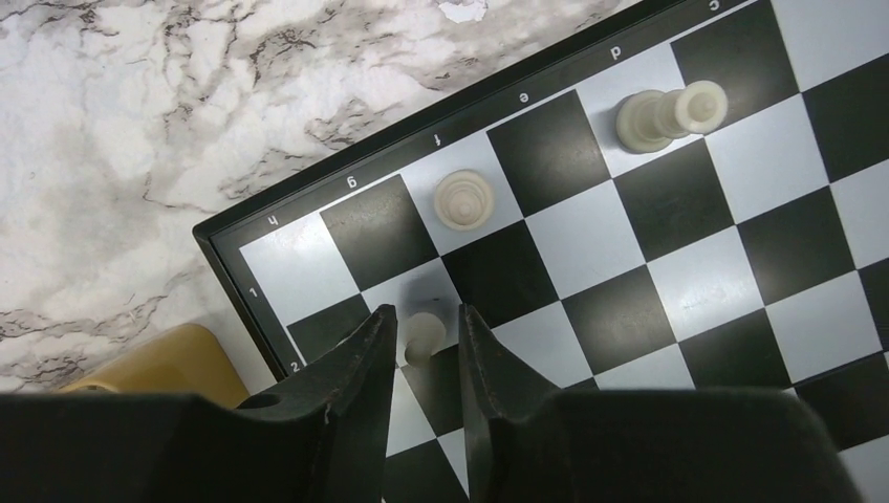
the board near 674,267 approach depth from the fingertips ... 15 mm
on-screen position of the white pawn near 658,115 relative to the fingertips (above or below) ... Above
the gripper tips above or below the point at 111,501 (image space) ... Above
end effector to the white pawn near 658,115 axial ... 24 mm
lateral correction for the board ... Right
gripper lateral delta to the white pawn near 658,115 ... Right 63 mm
